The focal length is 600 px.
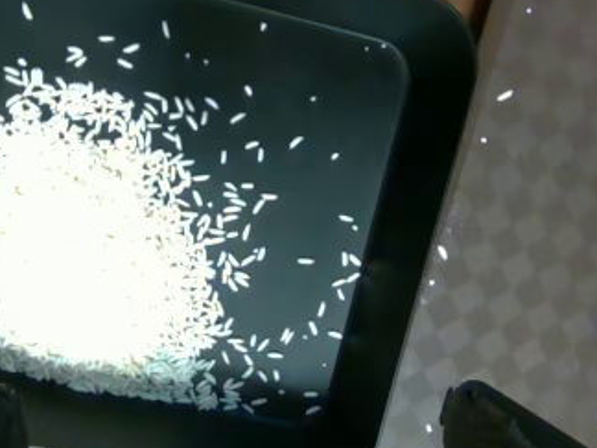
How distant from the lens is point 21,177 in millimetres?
227

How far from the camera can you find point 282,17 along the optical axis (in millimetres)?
238

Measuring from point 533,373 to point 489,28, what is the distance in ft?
0.491

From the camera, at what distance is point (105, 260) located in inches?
9.33

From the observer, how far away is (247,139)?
242mm

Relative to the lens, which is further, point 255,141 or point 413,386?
point 413,386

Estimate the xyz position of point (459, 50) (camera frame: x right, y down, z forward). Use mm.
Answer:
(56, -62, 218)

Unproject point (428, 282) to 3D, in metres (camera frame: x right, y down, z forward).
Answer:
(0.054, 0.025, 0.263)

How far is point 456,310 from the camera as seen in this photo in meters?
0.267

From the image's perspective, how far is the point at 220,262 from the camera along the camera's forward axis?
0.246 meters

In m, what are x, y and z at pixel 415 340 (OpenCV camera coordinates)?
(0.049, 0.050, 0.266)

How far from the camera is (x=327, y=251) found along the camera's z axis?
0.832ft

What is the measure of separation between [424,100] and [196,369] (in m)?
0.144

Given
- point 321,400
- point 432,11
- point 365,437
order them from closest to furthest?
1. point 432,11
2. point 365,437
3. point 321,400

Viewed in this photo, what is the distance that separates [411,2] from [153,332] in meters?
0.161

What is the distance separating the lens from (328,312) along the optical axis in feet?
0.844

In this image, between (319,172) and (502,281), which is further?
(502,281)

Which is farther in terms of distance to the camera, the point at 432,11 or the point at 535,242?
the point at 535,242

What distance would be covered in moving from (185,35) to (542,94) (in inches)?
5.93

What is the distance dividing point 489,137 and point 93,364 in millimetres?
190

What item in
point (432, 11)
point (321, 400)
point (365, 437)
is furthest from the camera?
point (321, 400)

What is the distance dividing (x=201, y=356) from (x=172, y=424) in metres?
0.030

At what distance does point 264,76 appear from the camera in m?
0.240
